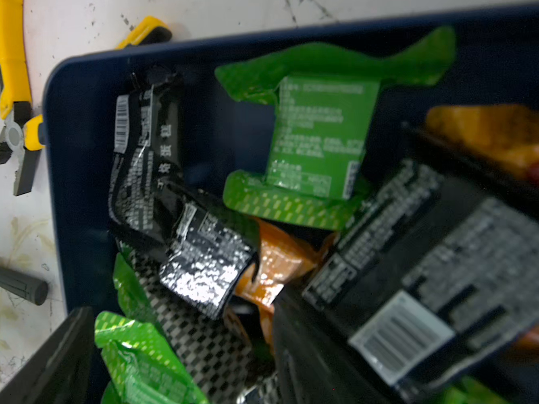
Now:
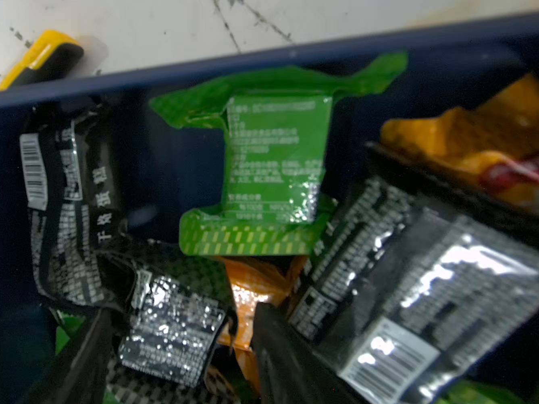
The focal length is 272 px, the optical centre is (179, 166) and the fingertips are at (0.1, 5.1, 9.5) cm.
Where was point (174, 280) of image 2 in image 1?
[213, 218]
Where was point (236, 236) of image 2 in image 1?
[275, 203]
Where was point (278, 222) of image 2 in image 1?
[315, 195]
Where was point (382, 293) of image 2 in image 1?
[403, 267]
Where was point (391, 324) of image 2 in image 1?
[408, 299]
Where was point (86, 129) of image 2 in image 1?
[161, 91]
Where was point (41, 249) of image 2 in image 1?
[116, 180]
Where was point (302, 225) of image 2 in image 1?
[338, 203]
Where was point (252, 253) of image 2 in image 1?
[287, 220]
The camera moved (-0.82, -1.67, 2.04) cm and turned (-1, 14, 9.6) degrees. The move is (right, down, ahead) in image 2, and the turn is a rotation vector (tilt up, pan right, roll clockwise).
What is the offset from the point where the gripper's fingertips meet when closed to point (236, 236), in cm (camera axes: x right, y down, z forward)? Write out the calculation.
Match in image 1: (275, 203)
Lens distortion: small
With the camera's turn undone = (275, 203) rotated by (1, -14, -9.6) degrees = (209, 186)
Disparity in y = 186 - 236 = -50 px
Pixels from centre = 186 - 166 = 20 px
Depth = (focal length * move down - pixels from centre * move ahead) / disparity = (272 * (-1.67) - 20 * 2.04) / (-50) = (-454.24 - 40.8) / (-50) = -495.04 / (-50) = 9.9 cm
Right of the camera = (x - centre x) * depth / focal length = (236 - 179) * 9.9 / 272 = 2.1 cm
Down from the camera = (y - centre y) * depth / focal length = (236 - 166) * 9.9 / 272 = 2.5 cm
From the fingertips = (right, down, depth) - fingertips = (2.1, 2.5, 9.9) - (0.1, 5.1, 9.5) = (2.0, -2.6, 0.4) cm
Between the fingers? no
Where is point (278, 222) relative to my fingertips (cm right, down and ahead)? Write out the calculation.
Match in image 1: (315, 195)
Lens distortion: small
With the camera's turn undone = (315, 195) rotated by (1, -14, -9.6) degrees = (242, 172)
Disparity in y = 172 - 222 = -50 px
Pixels from centre = 172 - 166 = 6 px
Depth = (focal length * move down - pixels from centre * move ahead) / disparity = (272 * (-1.67) - 6 * 2.04) / (-50) = (-454.24 - 12.24) / (-50) = -466.48 / (-50) = 9.3 cm
Right of the camera = (x - centre x) * depth / focal length = (278 - 179) * 9.3 / 272 = 3.4 cm
Down from the camera = (y - centre y) * depth / focal length = (222 - 166) * 9.3 / 272 = 1.9 cm
From the fingertips = (right, down, depth) - fingertips = (3.4, 1.9, 9.3) - (0.1, 5.1, 9.5) = (3.3, -3.2, -0.2) cm
Between the fingers? no
